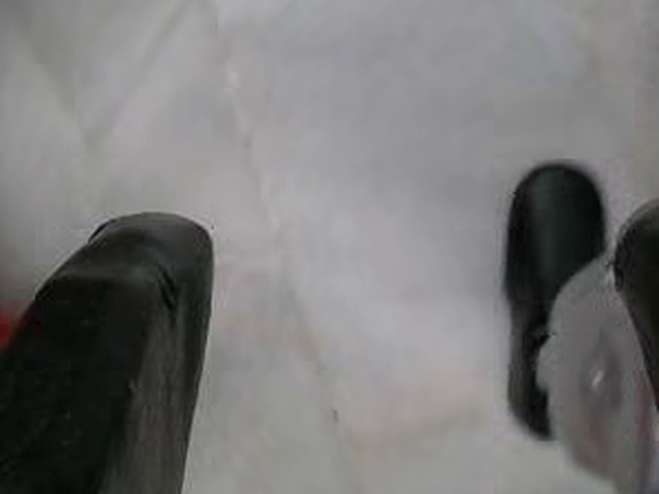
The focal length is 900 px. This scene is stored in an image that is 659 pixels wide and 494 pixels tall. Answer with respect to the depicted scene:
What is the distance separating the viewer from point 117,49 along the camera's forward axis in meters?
0.68

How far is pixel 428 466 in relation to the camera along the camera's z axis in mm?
670

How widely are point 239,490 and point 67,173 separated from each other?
28.2 centimetres

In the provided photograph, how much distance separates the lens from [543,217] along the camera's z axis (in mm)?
596

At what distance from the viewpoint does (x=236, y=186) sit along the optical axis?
67.1cm

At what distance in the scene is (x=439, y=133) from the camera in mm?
639

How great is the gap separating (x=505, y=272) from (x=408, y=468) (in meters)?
0.17

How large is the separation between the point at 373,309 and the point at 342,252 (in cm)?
4.8

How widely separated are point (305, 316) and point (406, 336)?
0.254ft

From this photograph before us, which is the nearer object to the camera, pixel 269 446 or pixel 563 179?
pixel 563 179

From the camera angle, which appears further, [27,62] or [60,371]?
[27,62]

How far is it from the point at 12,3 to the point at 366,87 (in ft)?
0.99

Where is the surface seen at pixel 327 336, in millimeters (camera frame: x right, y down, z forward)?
(-2, 66, 673)

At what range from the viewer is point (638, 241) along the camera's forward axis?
99mm

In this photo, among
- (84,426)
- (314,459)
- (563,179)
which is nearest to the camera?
(84,426)

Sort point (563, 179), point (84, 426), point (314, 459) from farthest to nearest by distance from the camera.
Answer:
point (314, 459) > point (563, 179) > point (84, 426)

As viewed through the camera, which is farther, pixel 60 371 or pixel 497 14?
pixel 497 14

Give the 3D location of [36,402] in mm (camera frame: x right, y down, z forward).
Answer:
(-20, 11, 64)

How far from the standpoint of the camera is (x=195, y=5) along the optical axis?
66.0 centimetres

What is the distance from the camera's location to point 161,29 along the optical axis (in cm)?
66.8

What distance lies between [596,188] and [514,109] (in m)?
0.08

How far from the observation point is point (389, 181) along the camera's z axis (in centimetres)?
65.0

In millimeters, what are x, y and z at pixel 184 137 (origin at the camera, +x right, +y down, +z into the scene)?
(-110, -83, 674)
